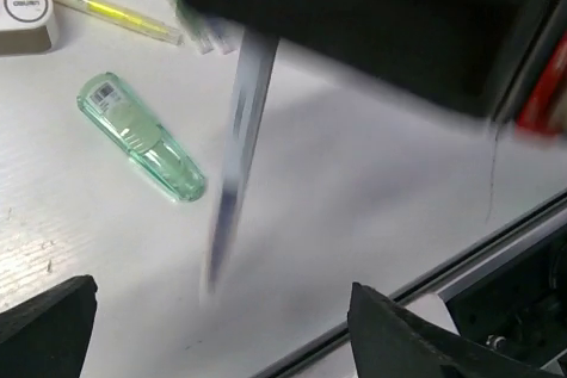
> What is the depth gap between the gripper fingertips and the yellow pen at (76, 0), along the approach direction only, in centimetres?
18.7 centimetres
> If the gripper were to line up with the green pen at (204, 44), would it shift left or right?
Left
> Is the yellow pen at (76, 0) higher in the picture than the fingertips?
Yes
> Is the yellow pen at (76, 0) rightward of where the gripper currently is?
No
